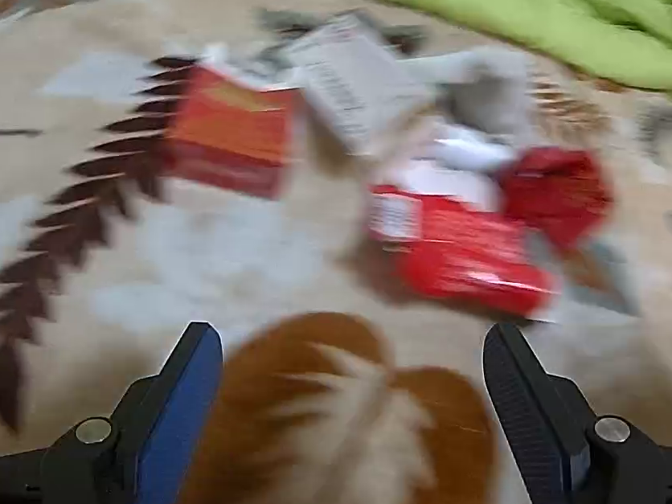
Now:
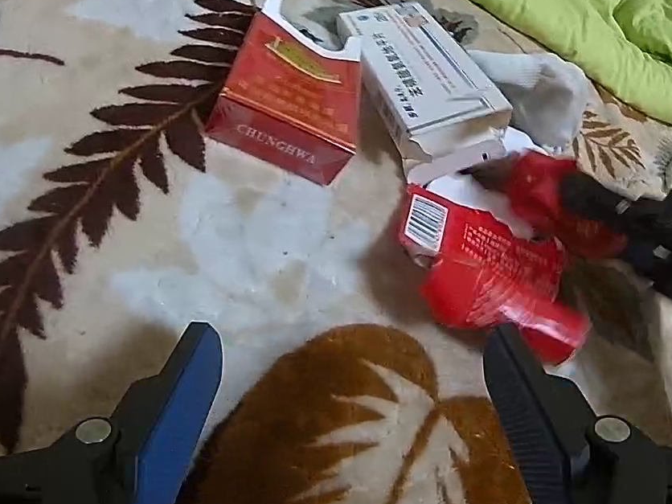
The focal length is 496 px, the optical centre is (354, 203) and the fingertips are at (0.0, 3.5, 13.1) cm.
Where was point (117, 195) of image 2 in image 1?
[96, 231]
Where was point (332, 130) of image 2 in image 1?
[274, 151]
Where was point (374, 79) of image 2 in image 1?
[319, 101]
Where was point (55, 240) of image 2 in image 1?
[46, 272]
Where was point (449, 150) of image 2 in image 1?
[395, 150]
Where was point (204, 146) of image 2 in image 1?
[164, 183]
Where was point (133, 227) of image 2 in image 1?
[110, 254]
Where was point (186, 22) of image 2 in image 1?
[141, 84]
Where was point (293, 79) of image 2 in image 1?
[235, 114]
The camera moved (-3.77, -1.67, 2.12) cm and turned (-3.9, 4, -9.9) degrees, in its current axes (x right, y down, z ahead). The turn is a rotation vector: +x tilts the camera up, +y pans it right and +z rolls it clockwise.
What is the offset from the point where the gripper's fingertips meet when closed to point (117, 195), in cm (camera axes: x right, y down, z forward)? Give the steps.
Same point in image 1: (96, 231)
Lens distortion: too large to triangulate
Estimated depth ≈ 14.8 cm
Right of the camera ≈ -7.7 cm
Down from the camera ≈ -0.2 cm
Offset = (right, down, depth) − fingertips = (-7.7, -0.2, 14.8) − (0.0, 3.5, 13.1) = (-7.7, -3.7, 1.7) cm
Between the fingers? no
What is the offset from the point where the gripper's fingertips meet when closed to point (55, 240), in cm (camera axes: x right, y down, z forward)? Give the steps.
Same point in image 1: (46, 272)
Lens distortion: too large to triangulate
Estimated depth ≈ 12.7 cm
Right of the camera ≈ -8.9 cm
Down from the camera ≈ 1.1 cm
Offset = (right, down, depth) − fingertips = (-8.9, 1.1, 12.7) − (0.0, 3.5, 13.1) = (-8.9, -2.4, -0.4) cm
Between the fingers? no
